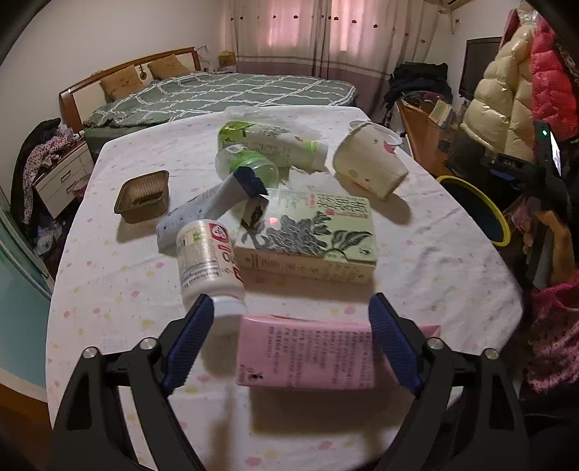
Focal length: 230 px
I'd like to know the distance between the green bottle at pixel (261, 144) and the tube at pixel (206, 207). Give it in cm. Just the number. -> 13.4
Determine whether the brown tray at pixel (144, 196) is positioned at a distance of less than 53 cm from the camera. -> yes
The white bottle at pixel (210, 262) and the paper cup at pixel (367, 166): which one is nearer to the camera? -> white bottle
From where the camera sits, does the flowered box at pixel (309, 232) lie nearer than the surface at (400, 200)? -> yes
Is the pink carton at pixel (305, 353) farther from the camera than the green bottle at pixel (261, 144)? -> no
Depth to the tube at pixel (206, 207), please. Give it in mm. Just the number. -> 195
